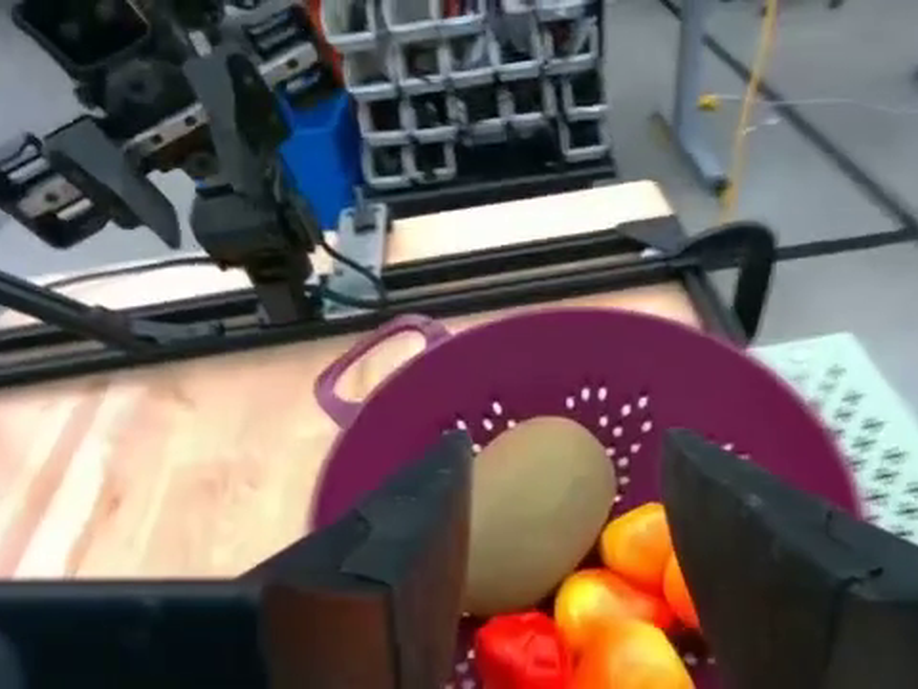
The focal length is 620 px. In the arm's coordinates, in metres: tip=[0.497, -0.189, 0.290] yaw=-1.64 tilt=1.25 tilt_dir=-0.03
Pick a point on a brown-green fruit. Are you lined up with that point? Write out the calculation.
Brown-green fruit: at (530, 502)
Spot straight below the gripper: (576, 664)
Gap right in the image ≈ -0.010 m
Gap up in the image ≈ 0.046 m
Image right, in the arm's axes = (cos(yaw), sin(yaw)) = (cos(-1.64), sin(-1.64)) = (-0.069, -0.998)
Image up, in the arm's axes = (-sin(yaw), cos(yaw)) = (0.998, -0.069)
Move = gap right × image right + gap up × image up = -0.010 × (-0.069, -0.998) + 0.046 × (0.998, -0.069) = (0.047, 0.007) m
Goal = tip + move = (0.497, -0.189) + (0.047, 0.007) = (0.544, -0.182) m
Distance to move = √(0.047² + 0.007²) = 0.048 m
Lined up (within 0.02 m)? 0.048 ≥ 0.02, so no
